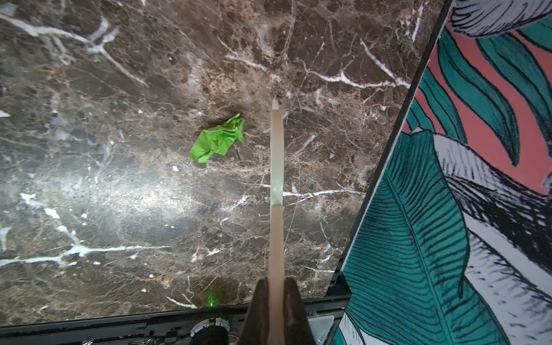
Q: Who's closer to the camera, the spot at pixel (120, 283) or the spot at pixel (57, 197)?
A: the spot at pixel (57, 197)
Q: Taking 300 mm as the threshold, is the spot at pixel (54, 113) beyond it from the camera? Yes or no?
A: no
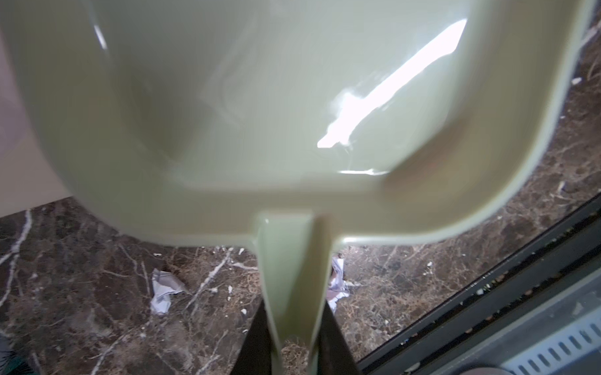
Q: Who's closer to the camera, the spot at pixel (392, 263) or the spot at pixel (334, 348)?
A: the spot at pixel (334, 348)
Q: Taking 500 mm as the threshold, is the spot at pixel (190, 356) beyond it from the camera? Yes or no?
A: no
